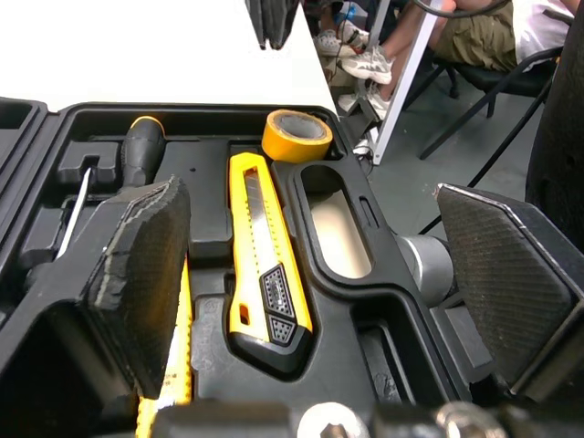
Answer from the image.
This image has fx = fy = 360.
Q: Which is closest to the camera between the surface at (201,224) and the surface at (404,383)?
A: the surface at (404,383)
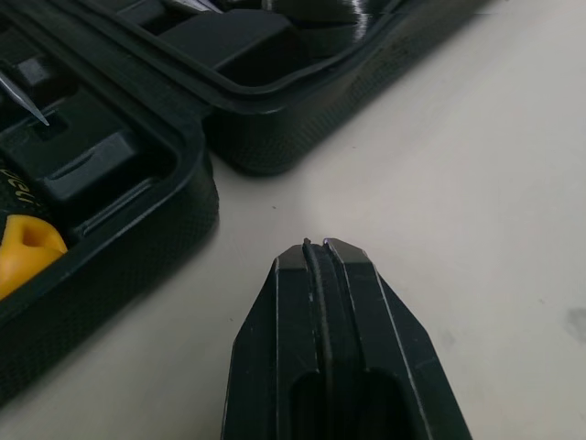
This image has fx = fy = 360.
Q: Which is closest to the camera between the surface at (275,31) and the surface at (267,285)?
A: the surface at (267,285)
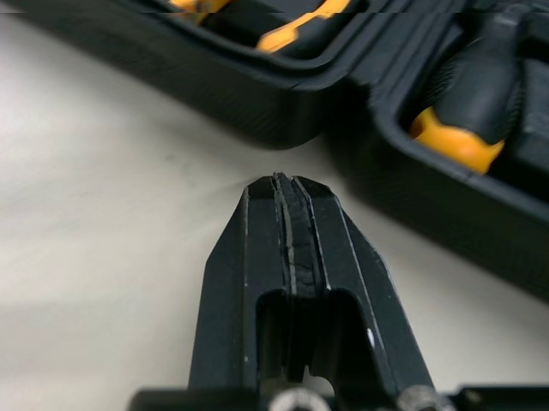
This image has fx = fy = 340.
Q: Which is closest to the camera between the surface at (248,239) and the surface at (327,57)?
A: the surface at (248,239)
